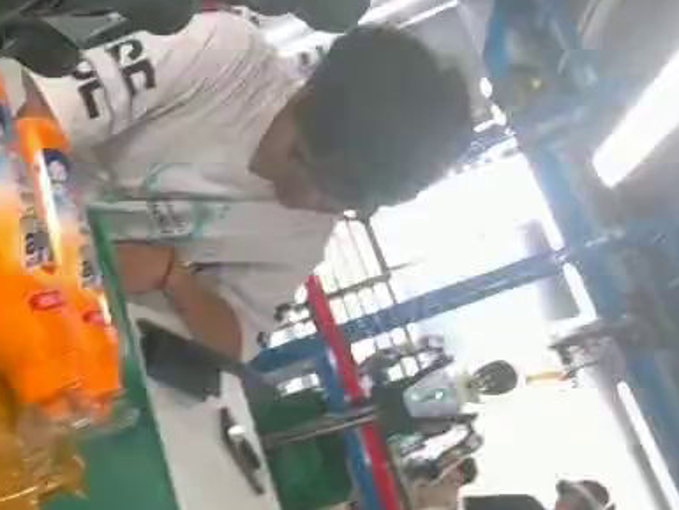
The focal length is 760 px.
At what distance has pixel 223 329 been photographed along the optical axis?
111.9 centimetres

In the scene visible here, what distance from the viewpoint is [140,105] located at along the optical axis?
962 millimetres

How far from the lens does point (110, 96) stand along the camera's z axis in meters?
0.928

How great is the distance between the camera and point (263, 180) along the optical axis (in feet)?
3.553

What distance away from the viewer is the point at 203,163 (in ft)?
3.467

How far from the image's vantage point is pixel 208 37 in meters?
1.001

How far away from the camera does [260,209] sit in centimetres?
110.5
